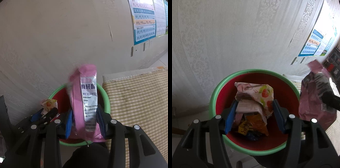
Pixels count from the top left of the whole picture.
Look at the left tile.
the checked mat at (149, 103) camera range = 18.3 cm
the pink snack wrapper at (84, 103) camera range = 10.1 cm
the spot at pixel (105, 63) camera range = 48.5 cm
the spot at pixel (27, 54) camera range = 27.6 cm
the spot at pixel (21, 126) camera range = 12.8 cm
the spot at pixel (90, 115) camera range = 9.8 cm
